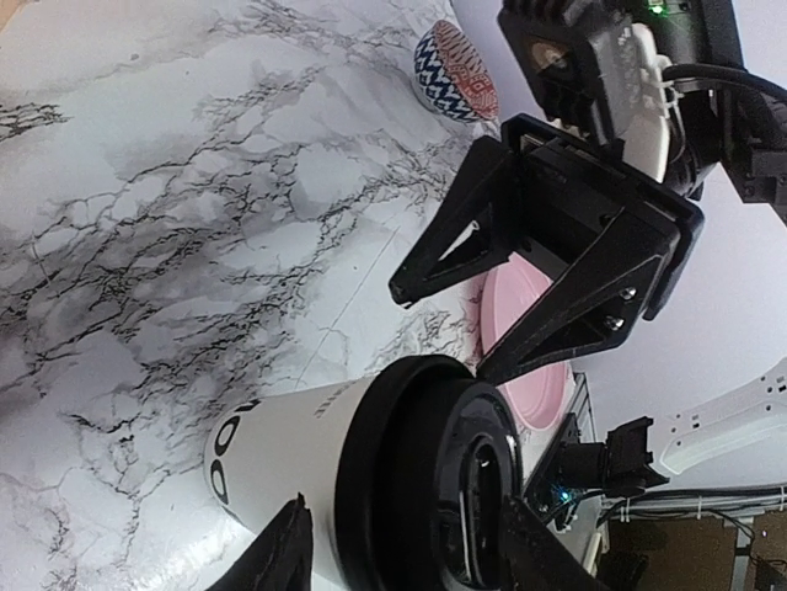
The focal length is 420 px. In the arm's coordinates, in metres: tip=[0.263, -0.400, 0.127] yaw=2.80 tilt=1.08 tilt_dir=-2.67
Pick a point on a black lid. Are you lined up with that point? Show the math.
Black lid: pixel (431, 467)
Where the gripper would land if lowered vertically: (398, 518)
Error right in the image ≈ 0.006 m
Error up in the image ≈ 0.013 m
Image right, in the arm's axes = (cos(yaw), sin(yaw)) = (cos(2.80), sin(2.80)) = (-0.942, 0.335)
Image up, in the arm's axes = (-sin(yaw), cos(yaw)) = (-0.335, -0.942)
Move = error right × image right + error up × image up = 0.006 × (-0.942, 0.335) + 0.013 × (-0.335, -0.942) = (-0.010, -0.010) m
New position = tip + move = (0.263, -0.400) + (-0.010, -0.010) = (0.253, -0.410) m
Distance to move = √((-0.010)² + (-0.010)²) = 0.014 m
Lined up (within 0.02 m)? 0.014 < 0.02, so yes
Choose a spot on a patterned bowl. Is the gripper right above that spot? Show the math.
Patterned bowl: pixel (451, 83)
Where the gripper would land if lowered vertically: (398, 518)
Error right in the image ≈ 0.159 m
Error up in the image ≈ 0.304 m
Image right, in the arm's axes = (cos(yaw), sin(yaw)) = (cos(2.80), sin(2.80)) = (-0.942, 0.335)
Image up, in the arm's axes = (-sin(yaw), cos(yaw)) = (-0.335, -0.942)
Move = error right × image right + error up × image up = 0.159 × (-0.942, 0.335) + 0.304 × (-0.335, -0.942) = (-0.252, -0.233) m
New position = tip + move = (0.263, -0.400) + (-0.252, -0.233) = (0.011, -0.633) m
Distance to move = √((-0.252)² + (-0.233)²) = 0.343 m
Lined up (within 0.02 m)? 0.343 ≥ 0.02, so no
